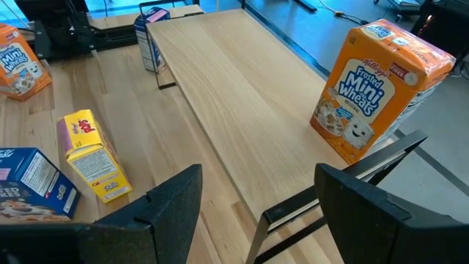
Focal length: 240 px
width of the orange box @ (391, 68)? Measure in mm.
Approximately 79 mm
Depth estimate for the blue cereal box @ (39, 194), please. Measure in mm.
Approximately 275 mm
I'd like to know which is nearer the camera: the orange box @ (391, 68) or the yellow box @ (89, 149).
The orange box
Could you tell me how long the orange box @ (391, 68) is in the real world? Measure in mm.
Approximately 125 mm
